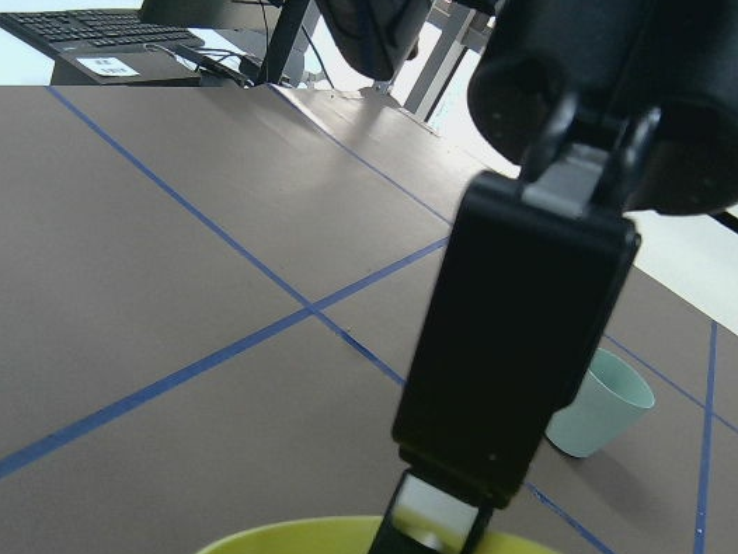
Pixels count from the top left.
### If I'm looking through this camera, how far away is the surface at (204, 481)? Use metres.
The camera is 0.398 m from the surface at (204, 481).

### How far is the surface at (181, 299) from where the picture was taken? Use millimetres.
Estimated at 528 mm.

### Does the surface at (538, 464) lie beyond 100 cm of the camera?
No

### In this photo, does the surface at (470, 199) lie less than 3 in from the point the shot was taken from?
No

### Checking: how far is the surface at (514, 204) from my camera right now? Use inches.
The depth is 5.1 in.

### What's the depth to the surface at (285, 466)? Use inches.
Looks like 17.3 in.

